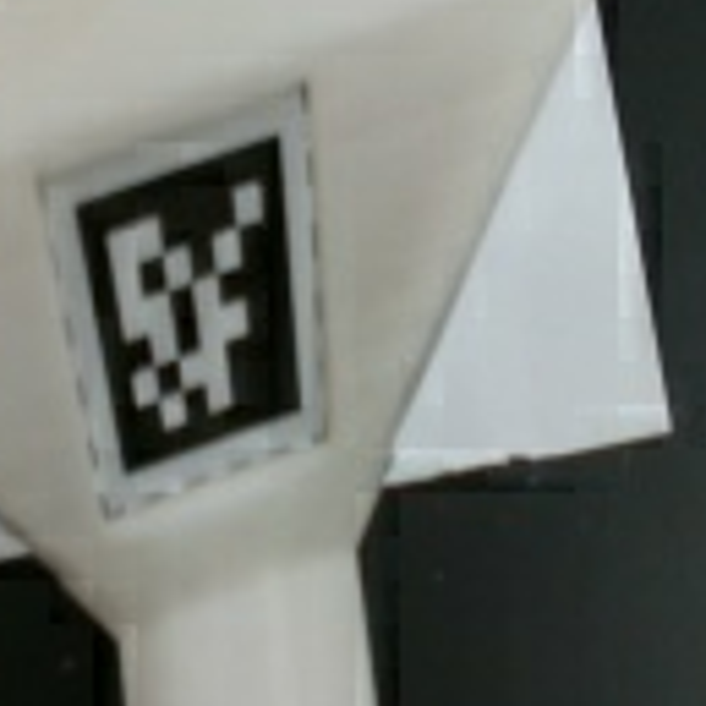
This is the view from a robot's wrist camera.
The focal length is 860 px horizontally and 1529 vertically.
(1) Is pixel [342, 632] more remote from the camera than pixel [249, 128]?
A) Yes B) No
Solution: A) Yes
(2) How far away does pixel [555, 654] sit from the point where this was shot?
A) 149 mm B) 42 mm C) 64 mm D) 97 mm
Solution: A) 149 mm
(3) Checking: how far is pixel [654, 134] from my camera right now?
A) 92 mm B) 176 mm
Solution: B) 176 mm
(4) Where along the depth axis is pixel [391, 402], counting from the camera?
A) 97 mm B) 50 mm C) 13 mm D) 26 mm
Solution: A) 97 mm
